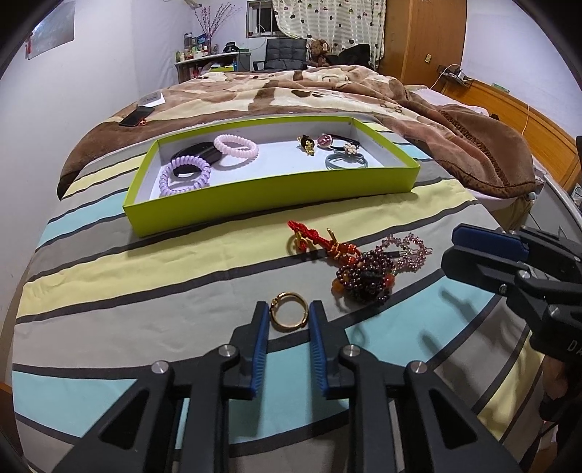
The striped bed sheet at (146, 290) from the tray at (254, 193), distance? A rough figure will do. Say it as you would aloud.
Answer: eleven centimetres
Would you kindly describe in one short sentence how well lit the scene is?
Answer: The scene is brightly lit and easy to see.
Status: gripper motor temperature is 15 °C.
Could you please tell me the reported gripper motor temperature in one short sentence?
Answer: The gripper motor temperature is 15 °C.
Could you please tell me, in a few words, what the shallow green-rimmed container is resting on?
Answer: On a striped sheet
Is the striped bed sheet at (146, 290) less than 18 centimetres out from the lens? (yes/no)
Answer: yes
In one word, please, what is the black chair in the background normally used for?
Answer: Sitting
Where along the depth axis is the tray at (254, 193), counting from the camera? A rough figure will do. Say it as you would aloud.
Answer: sixteen centimetres
Report the point-to-point distance between pixel (431, 87) and pixel (318, 179). A rough figure will do. Say it as you would aloud.
Answer: one hundred ninety-seven centimetres
